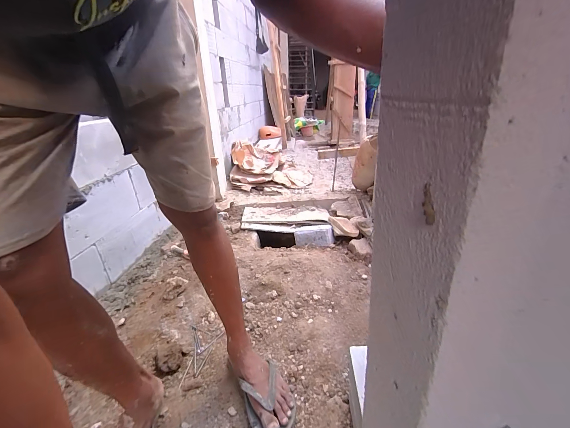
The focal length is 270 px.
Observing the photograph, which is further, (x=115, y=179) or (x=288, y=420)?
(x=115, y=179)

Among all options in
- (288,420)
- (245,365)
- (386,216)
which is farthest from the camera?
(245,365)

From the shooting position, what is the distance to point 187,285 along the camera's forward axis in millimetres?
1065

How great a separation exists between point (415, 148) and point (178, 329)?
3.005ft

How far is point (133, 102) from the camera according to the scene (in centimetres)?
43.3

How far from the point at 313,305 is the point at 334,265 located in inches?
10.28

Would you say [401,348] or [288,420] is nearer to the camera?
[401,348]

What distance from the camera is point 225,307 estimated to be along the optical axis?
65.1cm

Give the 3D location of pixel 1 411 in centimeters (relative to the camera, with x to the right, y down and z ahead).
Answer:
(-21.1, 14.6, 19.9)

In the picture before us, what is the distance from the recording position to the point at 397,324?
0.668 feet

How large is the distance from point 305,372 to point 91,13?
0.803 meters

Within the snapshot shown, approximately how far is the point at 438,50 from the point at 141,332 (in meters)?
1.021

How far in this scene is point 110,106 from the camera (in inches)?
16.10

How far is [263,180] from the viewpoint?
212.8 cm

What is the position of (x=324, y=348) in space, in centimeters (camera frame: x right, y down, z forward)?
(11.4, 39.3, 78.2)

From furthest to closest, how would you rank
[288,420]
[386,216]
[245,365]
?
[245,365] → [288,420] → [386,216]

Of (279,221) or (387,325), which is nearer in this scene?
(387,325)

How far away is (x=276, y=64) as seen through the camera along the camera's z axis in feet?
8.572

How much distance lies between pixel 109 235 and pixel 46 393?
3.097 feet

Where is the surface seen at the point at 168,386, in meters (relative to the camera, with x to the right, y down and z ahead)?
(-0.301, 0.446, 0.695)

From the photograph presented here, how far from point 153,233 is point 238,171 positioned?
0.986 m

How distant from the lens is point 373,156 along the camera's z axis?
1587 millimetres

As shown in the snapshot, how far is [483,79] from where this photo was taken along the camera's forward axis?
0.314 feet
